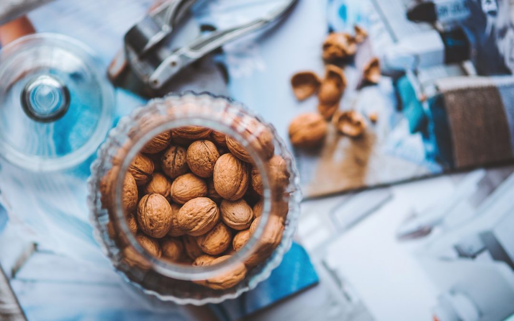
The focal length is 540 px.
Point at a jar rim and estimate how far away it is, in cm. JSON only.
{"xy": [182, 267], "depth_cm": 38.2}
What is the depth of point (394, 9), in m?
0.541
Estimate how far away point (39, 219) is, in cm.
50.4
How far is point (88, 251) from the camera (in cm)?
50.5
